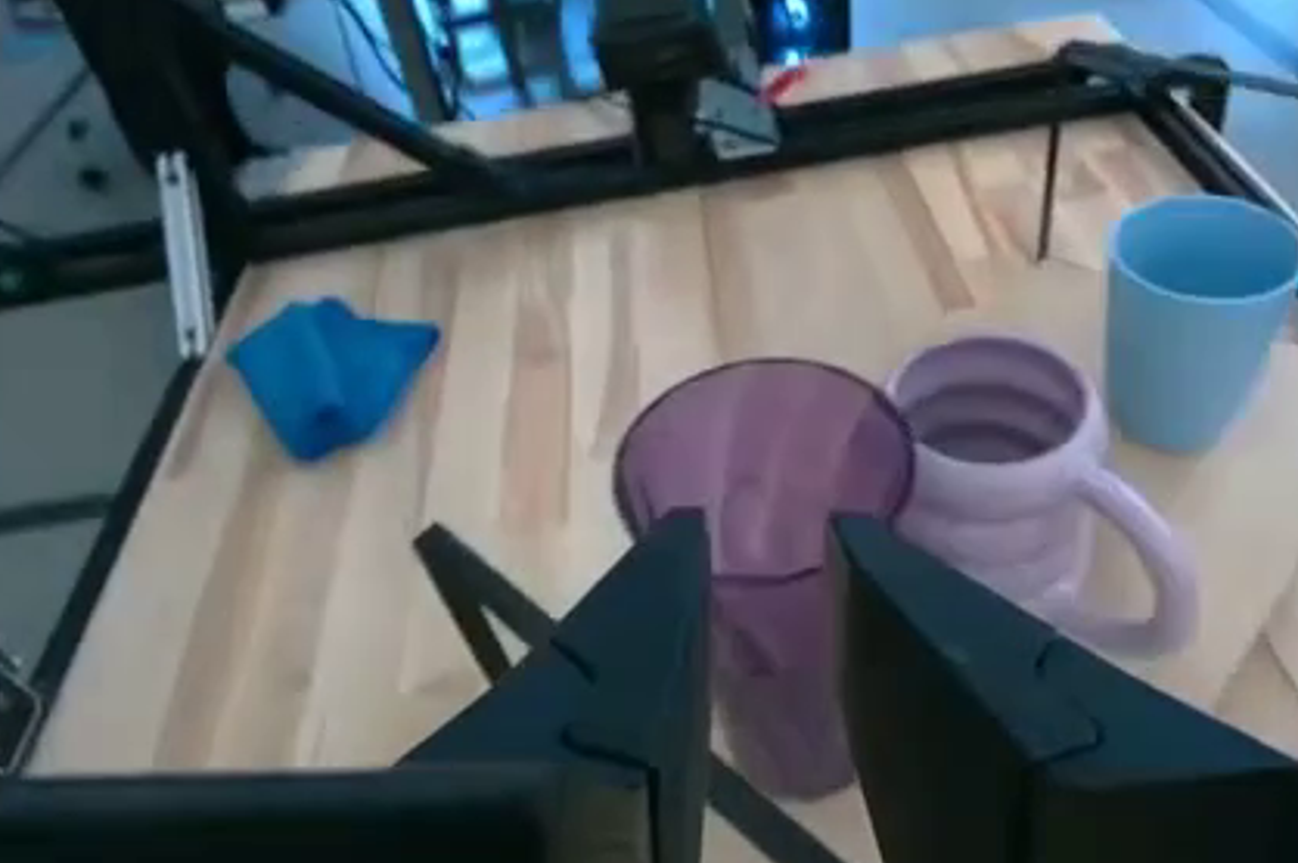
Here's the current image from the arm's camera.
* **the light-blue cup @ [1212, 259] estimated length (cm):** 11.6
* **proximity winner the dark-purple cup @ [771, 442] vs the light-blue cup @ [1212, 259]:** dark-purple cup
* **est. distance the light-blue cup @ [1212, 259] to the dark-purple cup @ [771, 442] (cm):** 26.5
